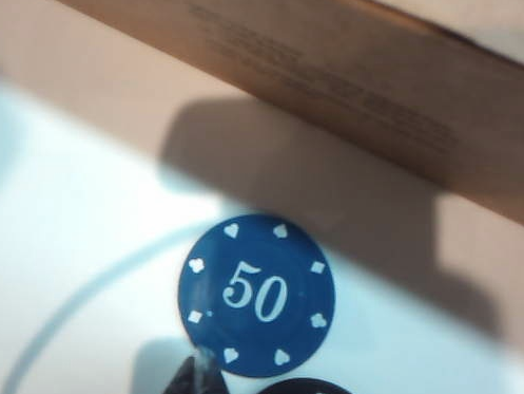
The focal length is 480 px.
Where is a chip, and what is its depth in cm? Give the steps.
Position in the image: (256, 292)
Edges: (200, 238), (313, 352)
Apparent span = √((313 - 200)² + (352 - 238)²) = 161 px
Real span ≈ 3.9 cm
Depth = focal length × real span / apparent span = 480 × 3.9 / 161 = 11.6 cm
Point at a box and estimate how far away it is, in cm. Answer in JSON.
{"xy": [477, 120], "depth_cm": 7.4}
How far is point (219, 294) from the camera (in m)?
0.120
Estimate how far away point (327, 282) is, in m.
0.118
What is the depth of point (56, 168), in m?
0.133
